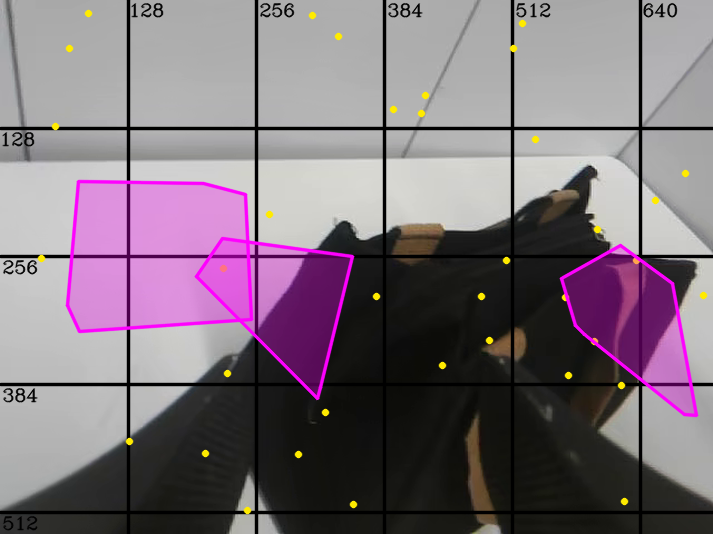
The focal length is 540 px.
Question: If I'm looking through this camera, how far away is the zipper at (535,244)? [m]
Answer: ~0.28 m.

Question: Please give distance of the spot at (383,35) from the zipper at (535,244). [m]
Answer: ~0.30 m.

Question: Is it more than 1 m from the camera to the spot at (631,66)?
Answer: No.

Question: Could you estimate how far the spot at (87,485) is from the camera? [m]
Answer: ~0.07 m.

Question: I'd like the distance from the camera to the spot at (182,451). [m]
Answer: ~0.08 m.

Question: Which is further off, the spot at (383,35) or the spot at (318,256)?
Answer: The spot at (383,35).

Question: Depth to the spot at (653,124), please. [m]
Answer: ~0.77 m.

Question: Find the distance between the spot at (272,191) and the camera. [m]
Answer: ~0.52 m.

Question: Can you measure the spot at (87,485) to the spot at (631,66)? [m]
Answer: ~0.74 m.

